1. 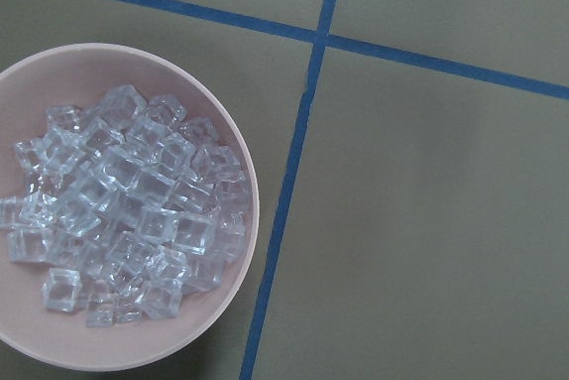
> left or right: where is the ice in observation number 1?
left
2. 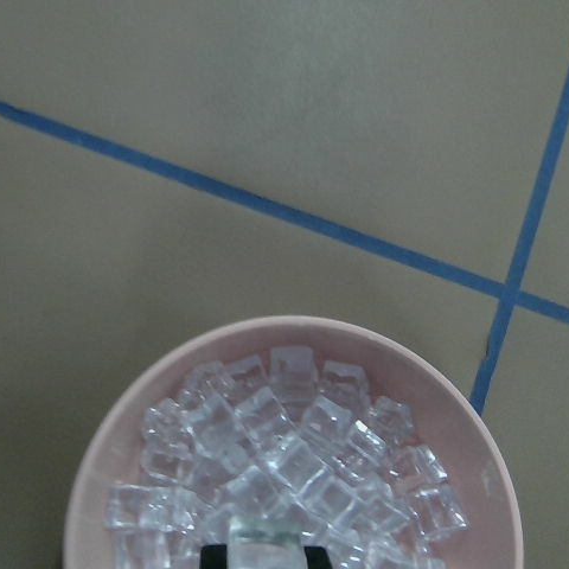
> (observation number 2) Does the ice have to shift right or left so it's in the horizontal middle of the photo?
left
